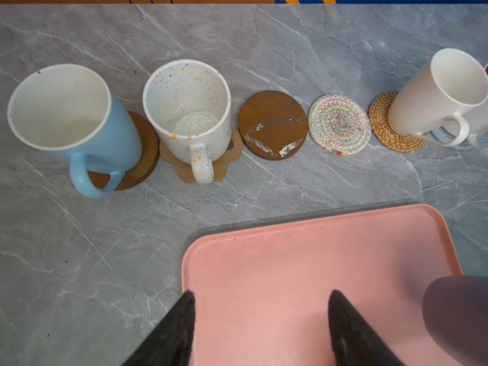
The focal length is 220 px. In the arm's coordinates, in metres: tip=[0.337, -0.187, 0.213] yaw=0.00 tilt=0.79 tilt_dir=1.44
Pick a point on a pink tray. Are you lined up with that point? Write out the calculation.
Pink tray: at (262, 276)
Going straight down, the gripper lands at: (240, 274)
Gap right in the picture ≈ 0.028 m
Gap up in the picture ≈ -0.003 m
Picture right, in the arm's axes = (cos(yaw), sin(yaw)) = (cos(0.00), sin(0.00)) = (1.000, 0.000)
Picture up, in the arm's axes = (-sin(yaw), cos(yaw)) = (0.000, 1.000)
Move = gap right × picture right + gap up × picture up = 0.028 × (1.000, 0.000) + (-0.003) × (0.000, 1.000) = (0.028, -0.003) m
Target = tip + move = (0.337, -0.187) + (0.028, -0.003) = (0.365, -0.190) m
Distance to move = √(0.028² + (-0.003)²) = 0.028 m
Lined up (within 0.02 m)? 0.028 ≥ 0.02, so no
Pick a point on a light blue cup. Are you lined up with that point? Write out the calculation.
Light blue cup: at (69, 117)
Going straight down, the gripper lands at: (240, 274)
Gap right in the picture ≈ -0.200 m
Gap up in the picture ≈ 0.161 m
Picture right, in the arm's axes = (cos(yaw), sin(yaw)) = (cos(0.00), sin(0.00)) = (1.000, 0.000)
Picture up, in the arm's axes = (-sin(yaw), cos(yaw)) = (0.000, 1.000)
Move = gap right × picture right + gap up × picture up = -0.200 × (1.000, 0.000) + 0.161 × (0.000, 1.000) = (-0.200, 0.161) m
Target = tip + move = (0.337, -0.187) + (-0.200, 0.161) = (0.137, -0.026) m
Distance to move = √((-0.200)² + 0.161²) = 0.257 m
Lined up (within 0.02 m)? 0.257 ≥ 0.02, so no
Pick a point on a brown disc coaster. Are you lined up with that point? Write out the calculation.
Brown disc coaster: at (403, 144)
Going straight down, the gripper lands at: (240, 274)
Gap right in the picture ≈ 0.266 m
Gap up in the picture ≈ 0.185 m
Picture right, in the arm's axes = (cos(yaw), sin(yaw)) = (cos(0.00), sin(0.00)) = (1.000, 0.000)
Picture up, in the arm's axes = (-sin(yaw), cos(yaw)) = (0.000, 1.000)
Move = gap right × picture right + gap up × picture up = 0.266 × (1.000, 0.000) + 0.185 × (0.000, 1.000) = (0.266, 0.185) m
Target = tip + move = (0.337, -0.187) + (0.266, 0.185) = (0.603, -0.002) m
Distance to move = √(0.266² + 0.185²) = 0.324 m
Lined up (within 0.02 m)? 0.324 ≥ 0.02, so no
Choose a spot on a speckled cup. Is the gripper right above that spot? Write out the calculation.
Speckled cup: at (186, 93)
Going straight down, the gripper lands at: (240, 274)
Gap right in the picture ≈ -0.079 m
Gap up in the picture ≈ 0.210 m
Picture right, in the arm's axes = (cos(yaw), sin(yaw)) = (cos(0.00), sin(0.00)) = (1.000, 0.000)
Picture up, in the arm's axes = (-sin(yaw), cos(yaw)) = (0.000, 1.000)
Move = gap right × picture right + gap up × picture up = -0.079 × (1.000, 0.000) + 0.210 × (0.000, 1.000) = (-0.079, 0.210) m
Target = tip + move = (0.337, -0.187) + (-0.079, 0.210) = (0.258, 0.023) m
Distance to move = √((-0.079)² + 0.210²) = 0.224 m
Lined up (within 0.02 m)? 0.224 ≥ 0.02, so no
